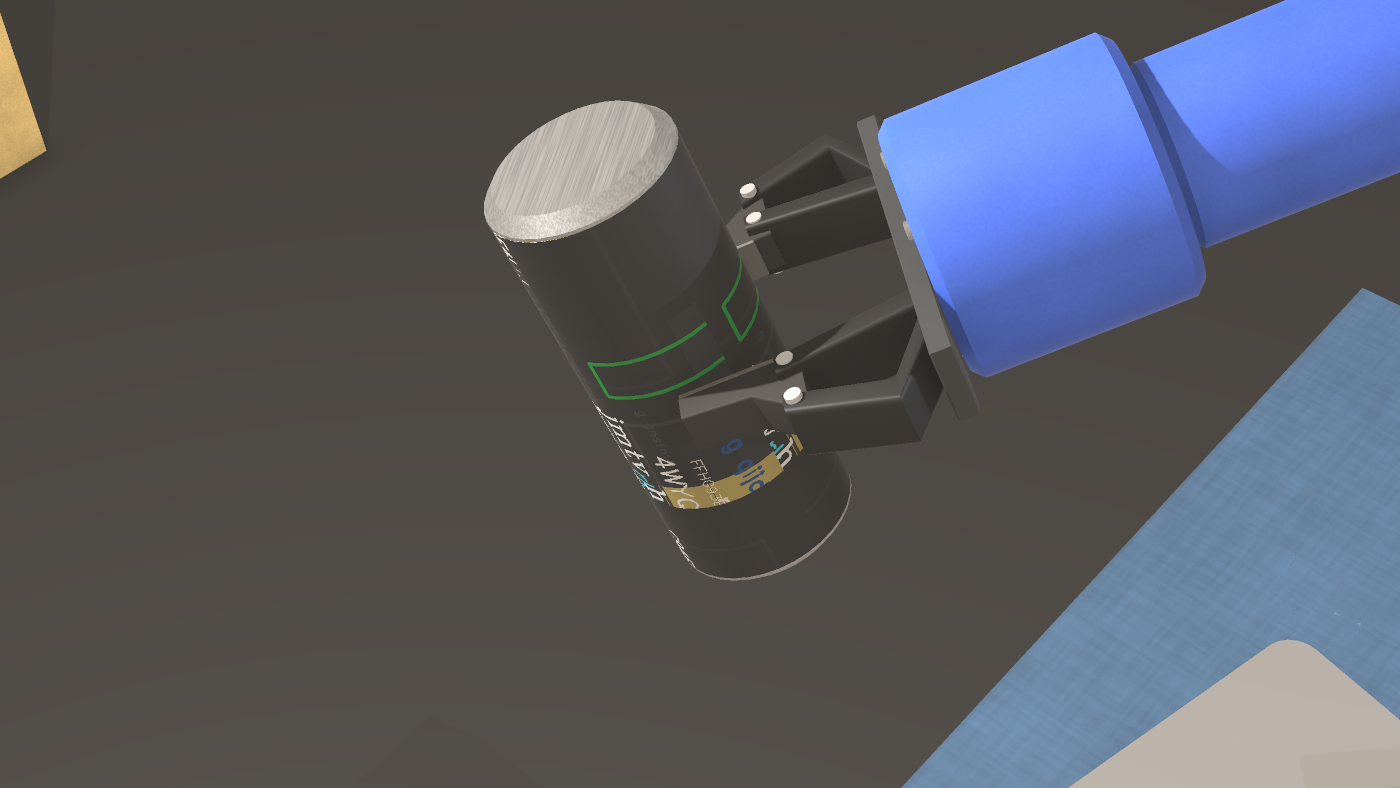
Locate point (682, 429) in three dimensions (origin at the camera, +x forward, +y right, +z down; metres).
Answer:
(0.522, -0.005, 0.009)

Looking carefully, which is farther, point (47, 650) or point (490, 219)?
point (47, 650)

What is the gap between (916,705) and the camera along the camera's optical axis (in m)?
1.61

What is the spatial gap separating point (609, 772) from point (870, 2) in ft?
3.43

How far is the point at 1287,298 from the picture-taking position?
1.92 m

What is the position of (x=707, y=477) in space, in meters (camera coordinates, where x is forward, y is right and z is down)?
(0.533, 0.002, 0.022)

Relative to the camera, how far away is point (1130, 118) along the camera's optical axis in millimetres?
484

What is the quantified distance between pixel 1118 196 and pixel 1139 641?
1.037ft

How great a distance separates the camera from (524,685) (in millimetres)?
1630

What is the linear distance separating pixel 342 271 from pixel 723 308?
4.968 feet

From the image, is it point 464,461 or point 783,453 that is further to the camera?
point 464,461

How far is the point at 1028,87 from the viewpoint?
1.637 ft

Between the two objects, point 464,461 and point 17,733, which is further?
point 464,461

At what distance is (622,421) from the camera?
1.731ft

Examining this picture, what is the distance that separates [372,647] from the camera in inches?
65.37

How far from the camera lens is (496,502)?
1.77 meters

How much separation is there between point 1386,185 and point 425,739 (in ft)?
3.66
